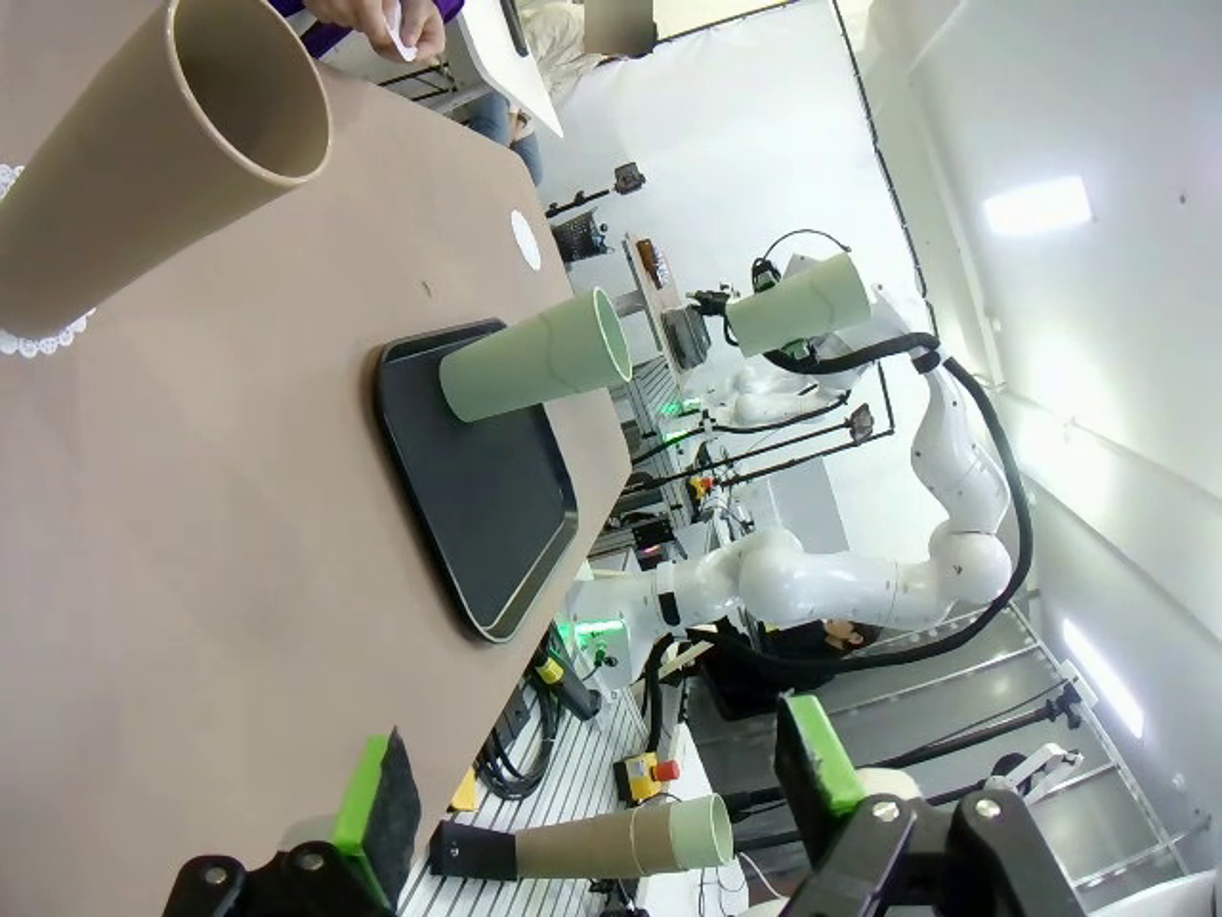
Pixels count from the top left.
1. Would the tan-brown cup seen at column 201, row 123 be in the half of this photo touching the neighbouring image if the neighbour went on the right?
no
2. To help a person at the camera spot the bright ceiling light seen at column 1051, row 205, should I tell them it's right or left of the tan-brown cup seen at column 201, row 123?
right
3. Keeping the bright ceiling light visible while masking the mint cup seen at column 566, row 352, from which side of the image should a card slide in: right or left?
left
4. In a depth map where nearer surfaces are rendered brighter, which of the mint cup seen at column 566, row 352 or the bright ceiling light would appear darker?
the bright ceiling light
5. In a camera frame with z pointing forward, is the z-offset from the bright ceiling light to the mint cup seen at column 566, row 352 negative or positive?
negative
